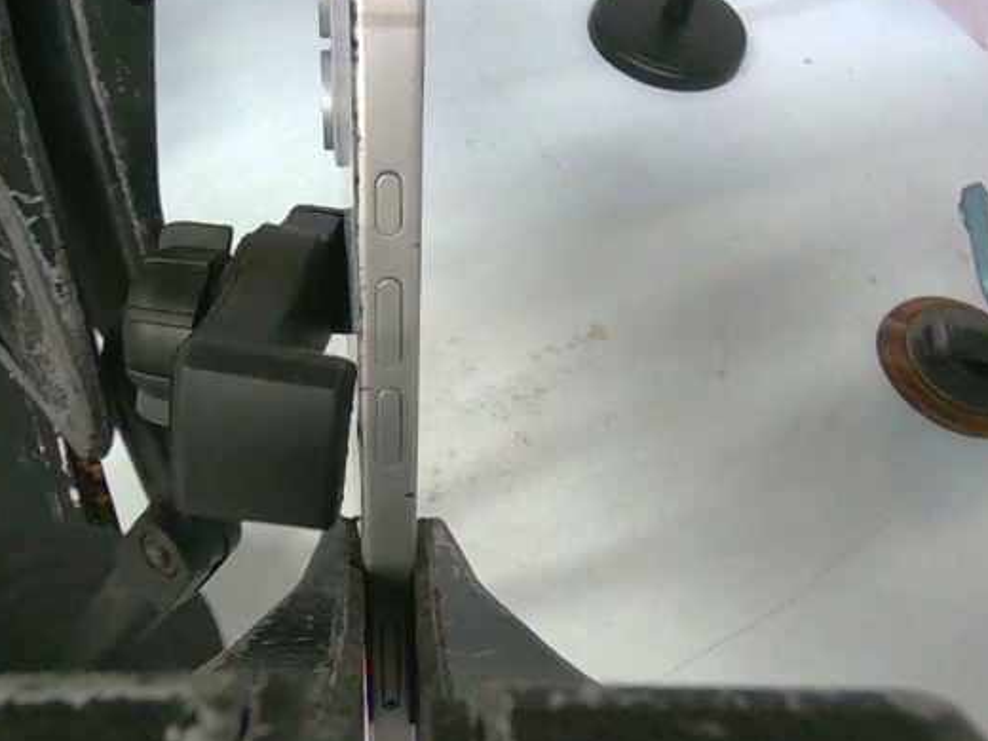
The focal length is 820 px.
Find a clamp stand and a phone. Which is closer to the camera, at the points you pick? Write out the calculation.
Clamp stand: pixel (665, 31), depth ≈ 56.9 cm
Phone: pixel (369, 12), depth ≈ 8.5 cm
Depths: 8.5 < 56.9
Answer: phone
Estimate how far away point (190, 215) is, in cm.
46.2
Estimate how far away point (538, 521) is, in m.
0.392
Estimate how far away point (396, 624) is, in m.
0.115
